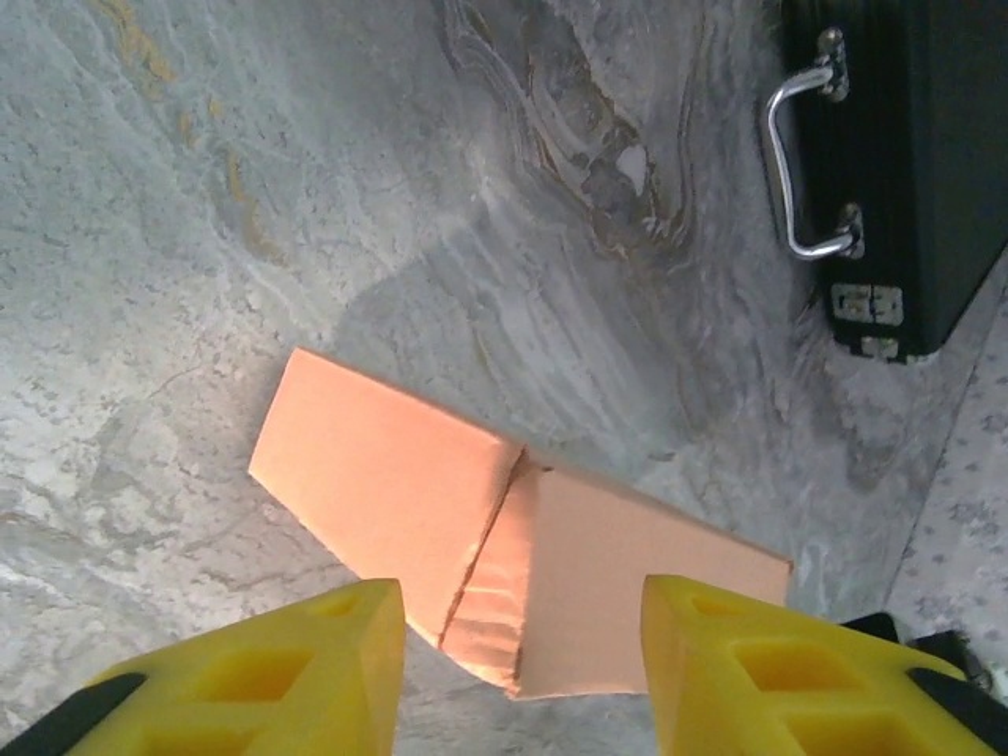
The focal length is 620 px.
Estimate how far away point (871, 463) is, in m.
0.533
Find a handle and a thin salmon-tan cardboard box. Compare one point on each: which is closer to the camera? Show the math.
Handle: pixel (827, 77), depth ≈ 30.8 cm
Thin salmon-tan cardboard box: pixel (520, 555), depth ≈ 12.0 cm
Comparison: 12.0 < 30.8
Closer: thin salmon-tan cardboard box
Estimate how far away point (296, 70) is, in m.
0.176
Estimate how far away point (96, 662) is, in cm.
17.2
